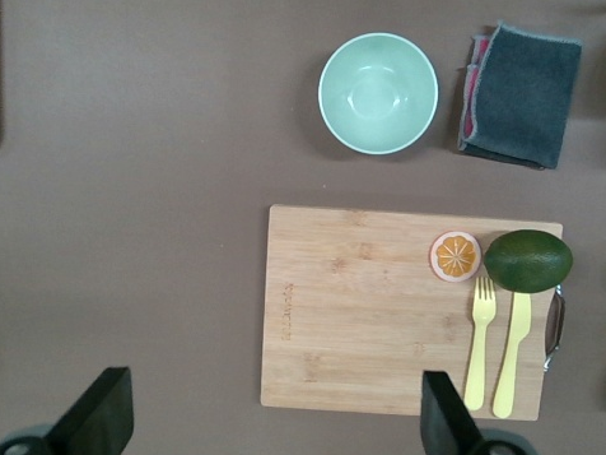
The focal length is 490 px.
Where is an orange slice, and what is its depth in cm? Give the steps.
Location: (456, 251)
Endpoints: (455, 231), (455, 281)
Apparent span = 281 − 231 = 50 px
Actual span ≈ 5.6 cm
Depth = focal length × actual span ÷ apparent span = 490 × 5.6 ÷ 50 = 54.9 cm
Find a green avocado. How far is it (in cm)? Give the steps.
Location: (527, 259)
Endpoints: (484, 261), (572, 261)
Apparent span = 572 − 484 = 88 px
Actual span ≈ 8.5 cm
Depth = focal length × actual span ÷ apparent span = 490 × 8.5 ÷ 88 = 47.3 cm
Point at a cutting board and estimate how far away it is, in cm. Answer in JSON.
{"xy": [359, 312], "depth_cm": 56.2}
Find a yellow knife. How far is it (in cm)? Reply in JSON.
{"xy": [521, 303], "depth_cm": 55.5}
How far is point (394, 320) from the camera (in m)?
0.56
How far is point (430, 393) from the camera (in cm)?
13.4
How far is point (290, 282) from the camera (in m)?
0.56
